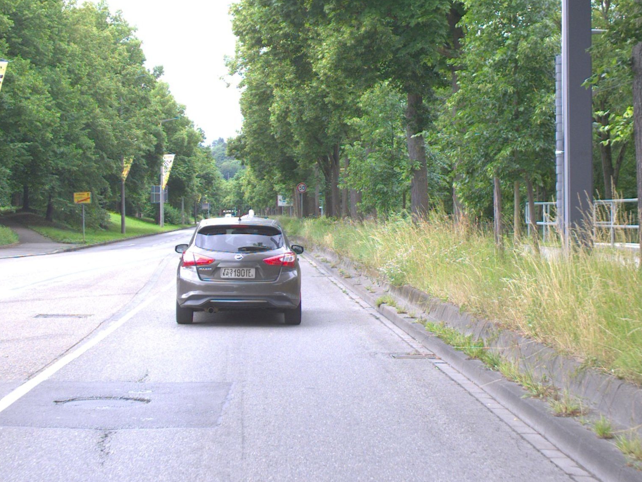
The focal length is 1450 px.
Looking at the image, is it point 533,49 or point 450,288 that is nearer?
point 450,288

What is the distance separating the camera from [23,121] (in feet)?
213

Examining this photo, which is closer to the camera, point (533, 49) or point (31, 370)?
point (31, 370)

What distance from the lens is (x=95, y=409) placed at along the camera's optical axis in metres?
11.6

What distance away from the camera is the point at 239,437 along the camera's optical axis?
1012 centimetres

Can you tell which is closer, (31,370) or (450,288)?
(31,370)

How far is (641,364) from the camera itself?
9782mm

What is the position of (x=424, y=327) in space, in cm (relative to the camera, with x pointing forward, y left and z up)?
(1892, -134, -111)

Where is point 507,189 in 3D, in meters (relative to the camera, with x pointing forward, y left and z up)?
(25.76, -3.30, 0.90)

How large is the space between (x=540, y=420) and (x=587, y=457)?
155 cm

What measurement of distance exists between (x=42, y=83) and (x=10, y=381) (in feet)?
173

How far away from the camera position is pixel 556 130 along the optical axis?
25.2 meters

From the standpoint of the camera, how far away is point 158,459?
917cm

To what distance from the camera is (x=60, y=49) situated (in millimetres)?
76902

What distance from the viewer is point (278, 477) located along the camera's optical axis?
852 cm

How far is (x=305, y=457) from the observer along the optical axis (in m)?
9.44

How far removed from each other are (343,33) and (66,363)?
934 inches

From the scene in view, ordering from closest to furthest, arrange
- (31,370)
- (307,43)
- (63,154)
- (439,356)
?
(31,370) < (439,356) < (307,43) < (63,154)

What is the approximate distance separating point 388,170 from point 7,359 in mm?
33623

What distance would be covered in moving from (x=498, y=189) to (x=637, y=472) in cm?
1913

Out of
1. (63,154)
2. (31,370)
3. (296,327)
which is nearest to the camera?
(31,370)

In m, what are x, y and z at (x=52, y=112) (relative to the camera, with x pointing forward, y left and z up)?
(64.54, 11.96, 5.70)

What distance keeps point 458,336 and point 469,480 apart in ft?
25.3
